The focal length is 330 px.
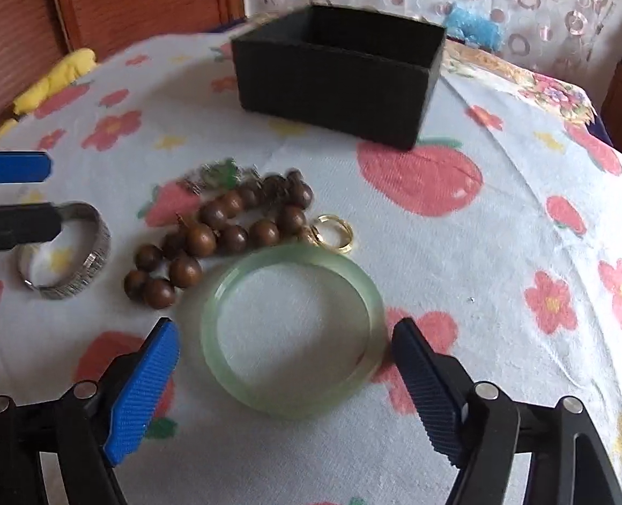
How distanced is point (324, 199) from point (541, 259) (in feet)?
0.41

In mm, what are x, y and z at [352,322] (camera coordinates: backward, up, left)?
(-129, -28, -16)

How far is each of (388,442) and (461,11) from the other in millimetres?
2132

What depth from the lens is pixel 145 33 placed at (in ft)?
2.60

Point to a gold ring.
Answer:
(336, 231)

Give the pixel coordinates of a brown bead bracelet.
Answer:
(213, 236)

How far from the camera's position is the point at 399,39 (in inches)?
9.14

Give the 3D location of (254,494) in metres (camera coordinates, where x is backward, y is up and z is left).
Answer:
(-0.090, -0.083, 0.017)

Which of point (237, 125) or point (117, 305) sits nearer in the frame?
point (117, 305)

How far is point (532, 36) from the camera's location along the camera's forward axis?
50.02 inches

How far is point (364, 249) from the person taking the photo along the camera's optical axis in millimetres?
150

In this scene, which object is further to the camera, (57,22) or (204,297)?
(57,22)

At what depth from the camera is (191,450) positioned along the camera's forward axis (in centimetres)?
9.7

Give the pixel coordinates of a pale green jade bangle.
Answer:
(293, 333)

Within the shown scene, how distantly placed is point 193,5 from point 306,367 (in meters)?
1.31

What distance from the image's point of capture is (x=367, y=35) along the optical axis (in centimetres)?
24.1

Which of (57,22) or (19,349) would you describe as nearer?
(19,349)

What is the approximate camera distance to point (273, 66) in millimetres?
182

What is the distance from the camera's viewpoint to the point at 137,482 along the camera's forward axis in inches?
3.40

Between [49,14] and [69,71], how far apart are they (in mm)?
351
